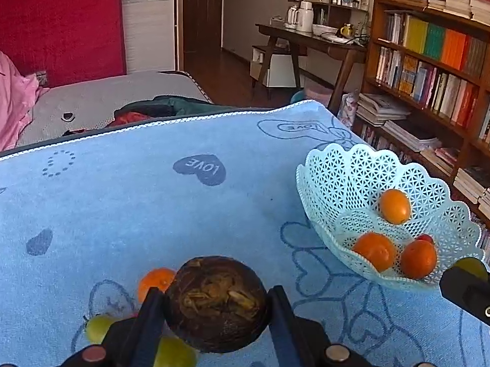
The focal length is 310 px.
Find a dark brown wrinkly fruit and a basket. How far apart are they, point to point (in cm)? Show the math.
Dark brown wrinkly fruit: at (217, 297), depth ≈ 10.8 cm
Basket: at (340, 186), depth ≈ 34.1 cm
Difference across the image ≈ 15.9 cm
Depth difference = 34.1 - 10.8 = 23.3 cm
Straight-line distance = √(difference across the image² + depth difference²) = √(15.9² + 23.3²) = 28.2 cm
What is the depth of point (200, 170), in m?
0.39
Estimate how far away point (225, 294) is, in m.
0.11
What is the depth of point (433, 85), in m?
1.17
